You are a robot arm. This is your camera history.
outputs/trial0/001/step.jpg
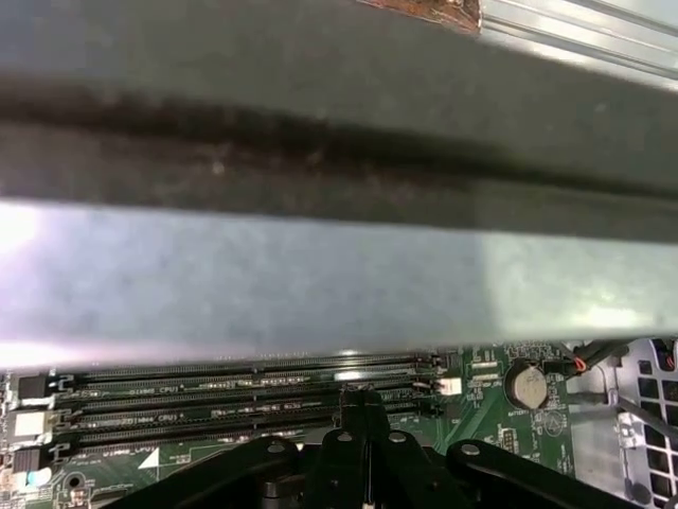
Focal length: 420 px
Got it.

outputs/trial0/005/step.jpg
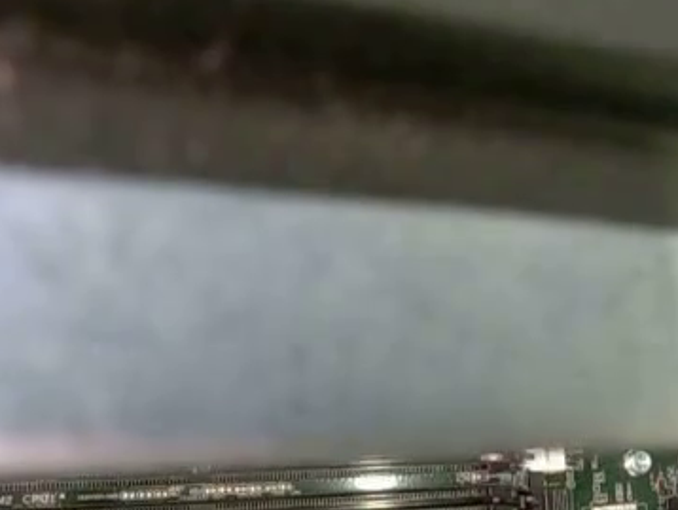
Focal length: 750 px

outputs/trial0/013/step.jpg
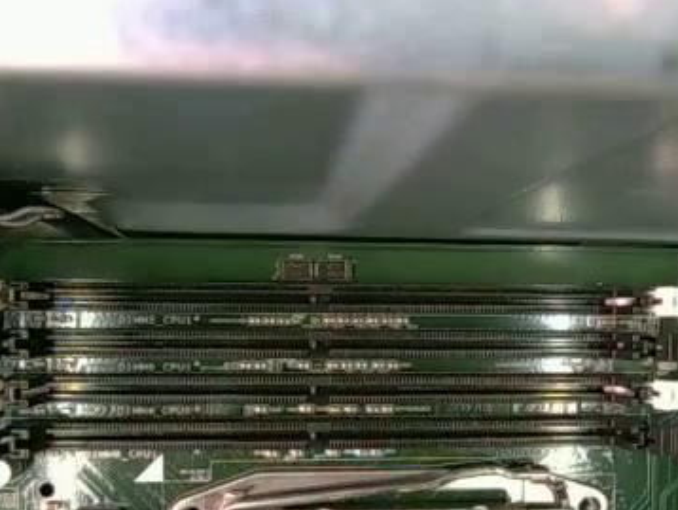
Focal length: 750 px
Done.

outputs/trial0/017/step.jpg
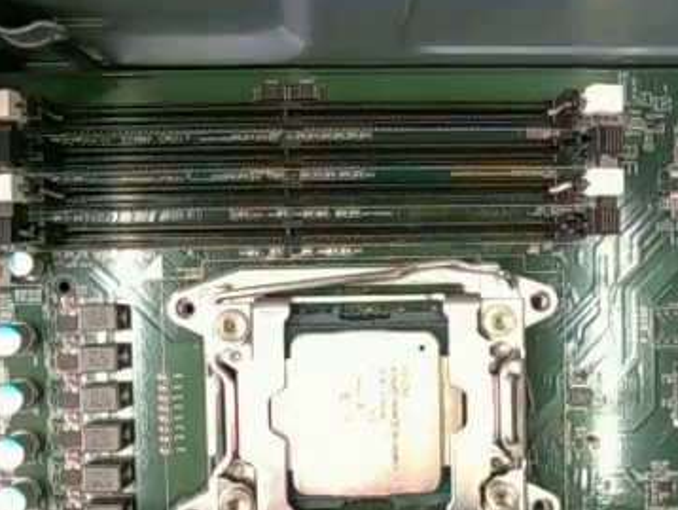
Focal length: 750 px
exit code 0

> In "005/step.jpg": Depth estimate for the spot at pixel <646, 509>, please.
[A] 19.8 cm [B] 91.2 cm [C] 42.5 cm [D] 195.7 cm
[A]
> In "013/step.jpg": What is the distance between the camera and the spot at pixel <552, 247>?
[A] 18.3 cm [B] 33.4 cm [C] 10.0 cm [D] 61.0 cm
[A]
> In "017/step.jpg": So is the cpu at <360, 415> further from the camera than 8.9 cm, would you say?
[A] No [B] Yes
[B]
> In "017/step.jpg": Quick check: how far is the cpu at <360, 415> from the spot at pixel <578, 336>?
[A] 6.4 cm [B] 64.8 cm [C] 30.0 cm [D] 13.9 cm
[A]
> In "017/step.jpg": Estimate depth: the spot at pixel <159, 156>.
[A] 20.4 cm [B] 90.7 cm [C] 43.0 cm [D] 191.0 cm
[A]
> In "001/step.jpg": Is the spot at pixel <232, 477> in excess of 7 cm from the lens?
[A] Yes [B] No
[A]
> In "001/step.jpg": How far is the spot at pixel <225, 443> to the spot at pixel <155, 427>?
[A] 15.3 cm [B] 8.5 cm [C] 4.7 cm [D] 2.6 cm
[D]
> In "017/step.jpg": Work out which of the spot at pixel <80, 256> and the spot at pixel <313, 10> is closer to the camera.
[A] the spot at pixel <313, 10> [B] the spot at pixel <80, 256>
[A]
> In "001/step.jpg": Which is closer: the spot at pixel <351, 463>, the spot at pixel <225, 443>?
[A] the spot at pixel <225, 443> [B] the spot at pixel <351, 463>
[B]
